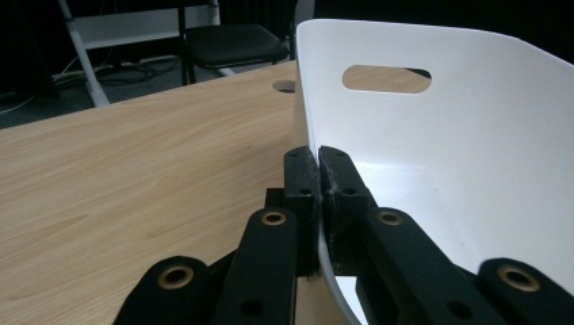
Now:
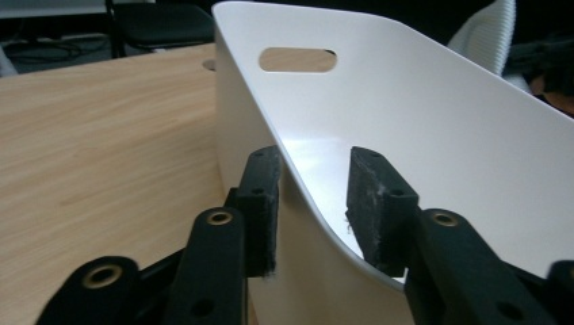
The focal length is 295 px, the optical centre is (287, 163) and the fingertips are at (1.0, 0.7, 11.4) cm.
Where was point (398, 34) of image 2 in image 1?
[513, 51]
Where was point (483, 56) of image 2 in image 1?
out of view
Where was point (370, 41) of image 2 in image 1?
[475, 59]
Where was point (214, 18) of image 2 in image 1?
[295, 36]
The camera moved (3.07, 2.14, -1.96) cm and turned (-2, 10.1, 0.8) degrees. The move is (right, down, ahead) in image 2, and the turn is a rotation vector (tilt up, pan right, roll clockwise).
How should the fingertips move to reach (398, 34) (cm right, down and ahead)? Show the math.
Same point in image 1: (513, 51)
Lens distortion: small
Without the rotation = (513, 51) rotated by (2, -10.1, -0.8) degrees = (440, 49)
Parallax in x = 440 - 398 = 42 px
Pixels from centre = 440 - 287 = 153 px
Depth = (focal length * move right - pixels from centre * move ahead) / parallax = (295 * 3.07 - 153 * (-1.96)) / 42 = (905.65 - (-299.88)) / 42 = 1205.53 / 42 = 28.7 cm
Right of the camera: about 11.0 cm
Down from the camera: about -12.7 cm
Offset = (right, down, depth) - fingertips = (11.0, -12.7, 28.7) - (1.0, 0.7, 11.4) = (10.0, -13.4, 17.3) cm
Between the fingers? no
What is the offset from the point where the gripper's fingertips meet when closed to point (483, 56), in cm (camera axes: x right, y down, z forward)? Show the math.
Same point in image 1: out of view, so can't triangulate
Depth by eye: about 26.3 cm
Right of the camera: about 17.8 cm
Down from the camera: about -9.6 cm
Offset = (right, down, depth) - fingertips = (17.8, -9.6, 26.3) - (1.0, 0.7, 11.4) = (16.8, -10.3, 14.9) cm
Between the fingers? no
